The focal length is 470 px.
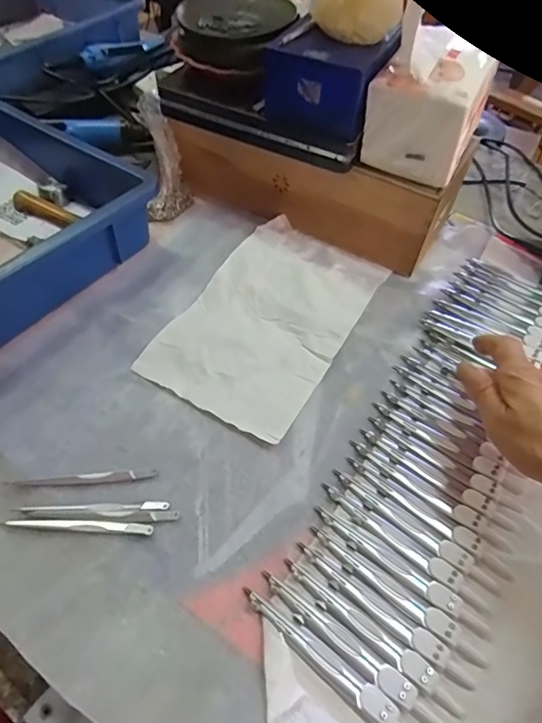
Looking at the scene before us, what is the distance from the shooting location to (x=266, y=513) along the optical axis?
1.144ft

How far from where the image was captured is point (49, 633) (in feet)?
0.906

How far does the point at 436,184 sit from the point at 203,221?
256 mm

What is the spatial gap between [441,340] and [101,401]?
32.1 centimetres

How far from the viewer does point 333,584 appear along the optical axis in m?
0.317

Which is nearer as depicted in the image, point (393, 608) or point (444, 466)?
point (393, 608)

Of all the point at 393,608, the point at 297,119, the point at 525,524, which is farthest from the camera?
the point at 297,119

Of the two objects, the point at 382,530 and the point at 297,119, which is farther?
the point at 297,119

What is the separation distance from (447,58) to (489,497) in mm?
368

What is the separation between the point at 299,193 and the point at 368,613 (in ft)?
1.356

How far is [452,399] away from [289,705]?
0.268 meters

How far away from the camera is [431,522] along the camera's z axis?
13.61 inches

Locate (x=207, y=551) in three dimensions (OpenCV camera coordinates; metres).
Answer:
(-0.045, 0.134, 0.329)

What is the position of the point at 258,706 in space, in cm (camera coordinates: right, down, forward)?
(-0.7, 18.9, 25.6)

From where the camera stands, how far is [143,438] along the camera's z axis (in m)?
0.381

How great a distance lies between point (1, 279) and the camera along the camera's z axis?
0.378 meters

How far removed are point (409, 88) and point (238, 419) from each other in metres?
0.312

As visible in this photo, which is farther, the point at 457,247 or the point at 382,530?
the point at 457,247

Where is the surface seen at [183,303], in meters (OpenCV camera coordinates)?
(-0.088, -0.058, 0.467)

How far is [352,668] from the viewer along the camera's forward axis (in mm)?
286

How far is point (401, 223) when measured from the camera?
0.476 m

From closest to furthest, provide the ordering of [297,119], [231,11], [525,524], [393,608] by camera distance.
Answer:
[393,608]
[525,524]
[297,119]
[231,11]

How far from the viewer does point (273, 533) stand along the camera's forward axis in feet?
1.115
